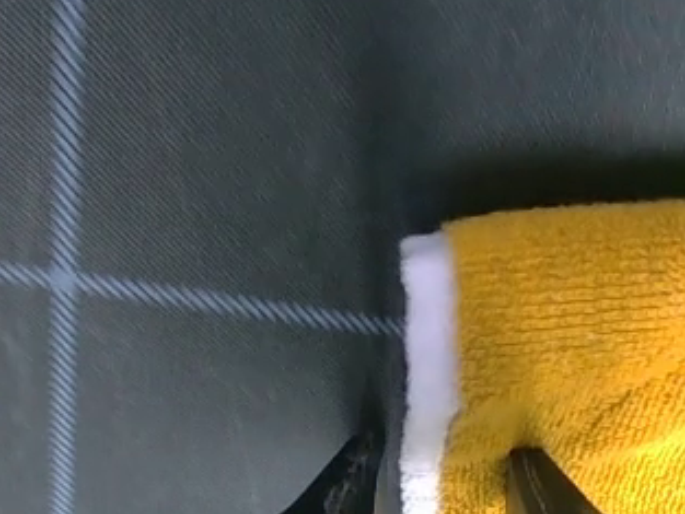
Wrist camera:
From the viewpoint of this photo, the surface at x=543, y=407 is 13.0 centimetres away.
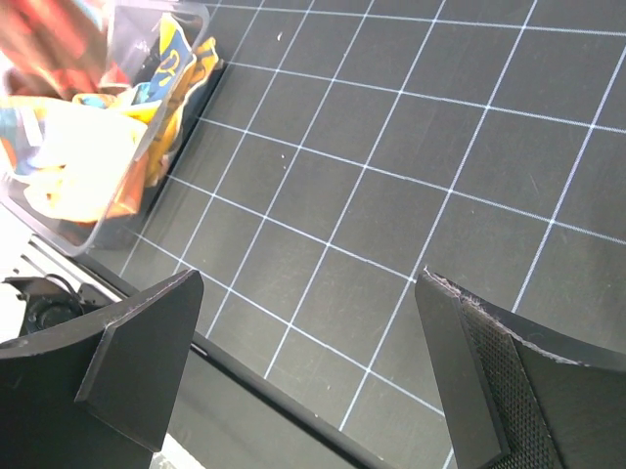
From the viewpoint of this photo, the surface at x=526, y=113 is 41.5 centimetres away.
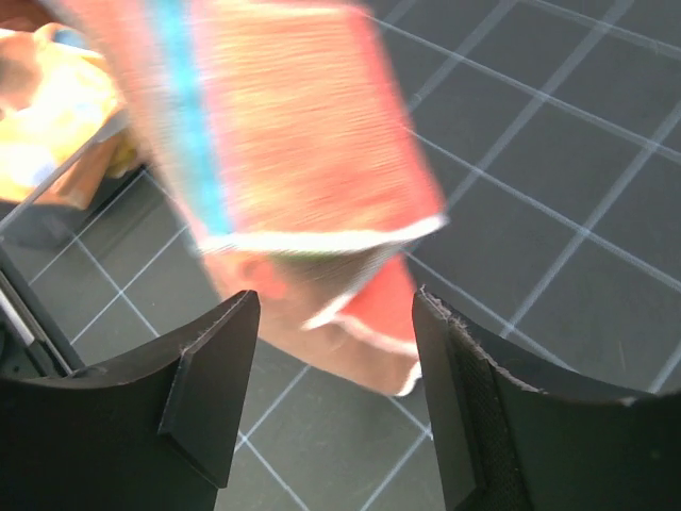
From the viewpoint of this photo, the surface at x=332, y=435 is 34.0 centimetres away.
